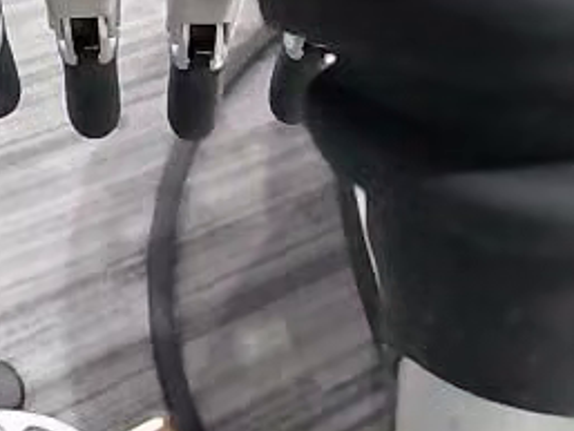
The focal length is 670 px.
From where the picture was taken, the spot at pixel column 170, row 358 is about 0.588 metres away.
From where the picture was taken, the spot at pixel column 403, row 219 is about 0.073 metres away.
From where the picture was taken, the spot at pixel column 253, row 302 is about 0.636 metres away.
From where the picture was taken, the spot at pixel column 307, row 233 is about 0.678 metres away.
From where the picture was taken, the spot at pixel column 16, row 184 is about 0.587 metres away.
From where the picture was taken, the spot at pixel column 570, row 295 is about 0.071 metres away.
